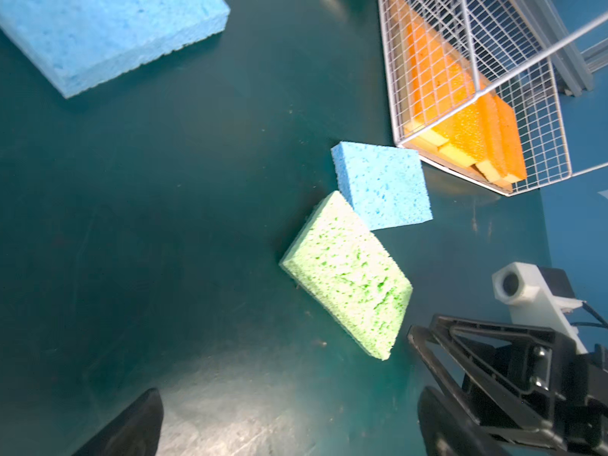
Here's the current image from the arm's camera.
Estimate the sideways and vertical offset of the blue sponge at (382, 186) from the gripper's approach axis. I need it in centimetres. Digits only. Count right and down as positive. +8.8, -3.0
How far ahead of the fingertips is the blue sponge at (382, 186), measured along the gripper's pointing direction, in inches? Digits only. 6.8
